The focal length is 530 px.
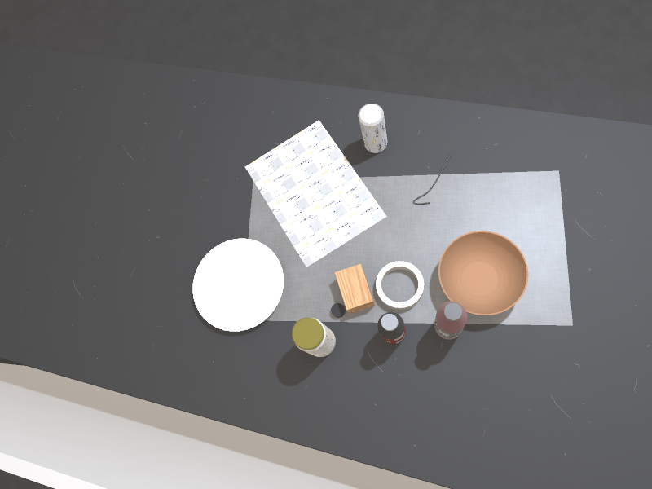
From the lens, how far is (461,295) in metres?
1.091

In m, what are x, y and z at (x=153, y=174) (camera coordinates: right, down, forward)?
(-0.424, -0.172, 1.314)

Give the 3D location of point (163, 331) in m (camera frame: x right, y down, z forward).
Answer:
(-0.363, 0.194, 1.193)

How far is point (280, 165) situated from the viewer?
126.0 cm

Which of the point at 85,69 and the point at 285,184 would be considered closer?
the point at 285,184

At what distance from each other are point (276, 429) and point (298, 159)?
60.2 cm

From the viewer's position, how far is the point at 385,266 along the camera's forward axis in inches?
44.22

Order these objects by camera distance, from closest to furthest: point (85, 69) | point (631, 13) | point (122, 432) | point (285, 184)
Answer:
point (122, 432) < point (285, 184) < point (85, 69) < point (631, 13)

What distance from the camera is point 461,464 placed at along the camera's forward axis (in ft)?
3.324

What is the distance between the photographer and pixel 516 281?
1064mm

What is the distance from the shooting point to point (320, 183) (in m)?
1.229

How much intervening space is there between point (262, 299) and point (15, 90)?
0.950 meters

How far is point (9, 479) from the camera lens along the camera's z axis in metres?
1.860

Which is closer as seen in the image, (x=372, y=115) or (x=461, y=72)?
(x=372, y=115)

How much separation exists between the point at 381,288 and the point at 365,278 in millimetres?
42

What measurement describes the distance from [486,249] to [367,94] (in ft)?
1.535

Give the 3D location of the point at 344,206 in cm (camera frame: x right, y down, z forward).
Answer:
(4.1, -8.5, 120.3)

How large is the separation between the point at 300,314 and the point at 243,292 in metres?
0.139

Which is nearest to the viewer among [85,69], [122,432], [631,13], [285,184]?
[122,432]

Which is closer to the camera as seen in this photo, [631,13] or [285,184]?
[285,184]

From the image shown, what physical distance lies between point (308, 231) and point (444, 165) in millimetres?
337

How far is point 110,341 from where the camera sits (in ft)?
3.963

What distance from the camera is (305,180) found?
4.062 ft
